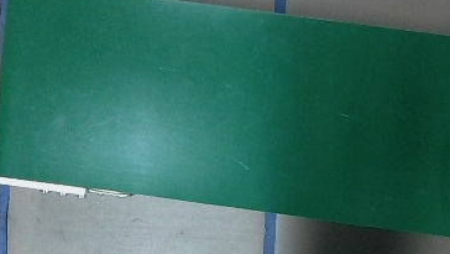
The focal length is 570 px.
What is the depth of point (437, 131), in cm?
43.0
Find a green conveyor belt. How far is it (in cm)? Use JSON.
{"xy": [348, 123], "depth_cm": 43.1}
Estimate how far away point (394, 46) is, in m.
0.43
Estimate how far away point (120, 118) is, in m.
0.43
